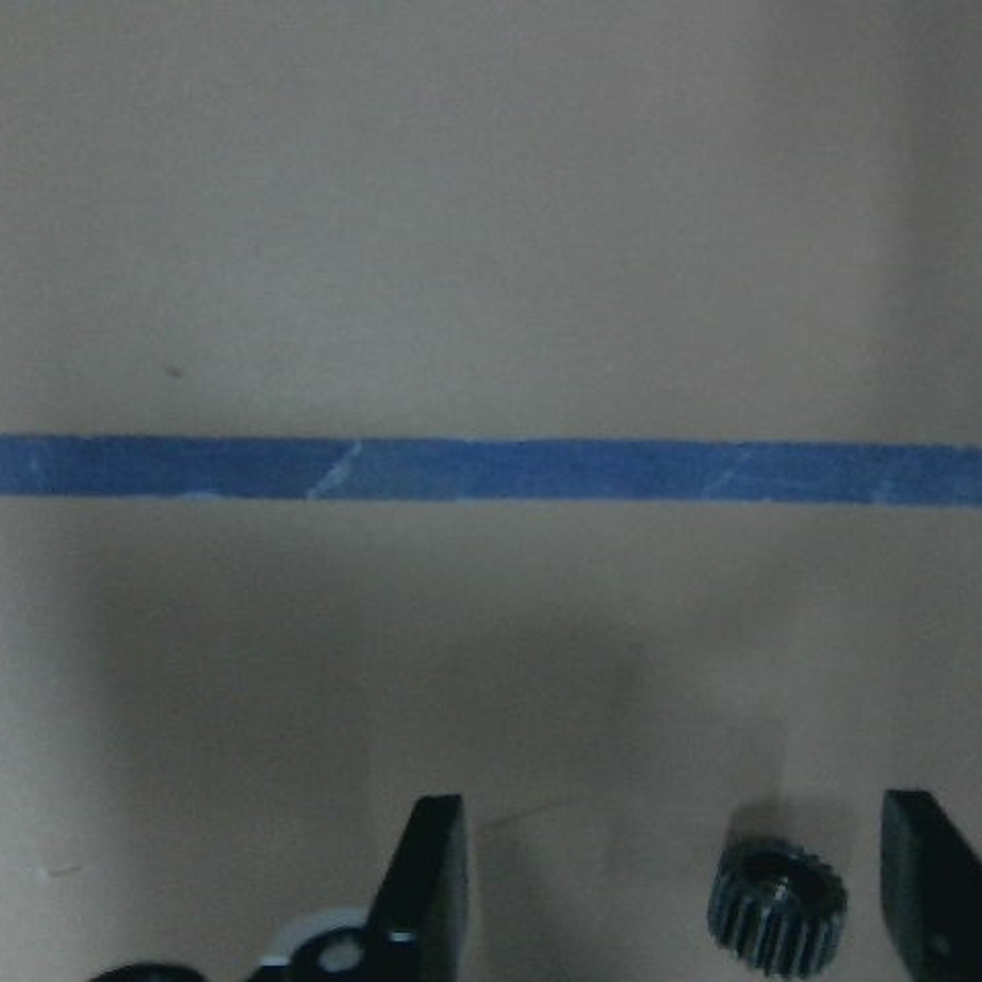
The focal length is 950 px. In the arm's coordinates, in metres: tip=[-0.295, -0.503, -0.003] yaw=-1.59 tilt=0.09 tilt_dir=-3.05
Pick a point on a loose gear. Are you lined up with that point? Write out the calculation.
Loose gear: pixel (774, 911)
Where the gripper would land: (667, 817)
Error right in the picture ≈ 0.016 m
Error up in the picture ≈ -0.009 m
Picture right, in the arm's axes = (cos(yaw), sin(yaw)) = (cos(-1.59), sin(-1.59)) = (-0.019, -1.000)
Picture up, in the arm's axes = (-sin(yaw), cos(yaw)) = (1.000, -0.019)
Move = error right × picture right + error up × picture up = 0.016 × (-0.019, -1.000) + (-0.009) × (1.000, -0.019) = (-0.009, -0.016) m
New position = tip + move = (-0.295, -0.503) + (-0.009, -0.016) = (-0.304, -0.519) m
Distance to move = √((-0.009)² + (-0.016)²) = 0.018 m
Lined up (within 0.02 m)? 0.018 < 0.02, so yes
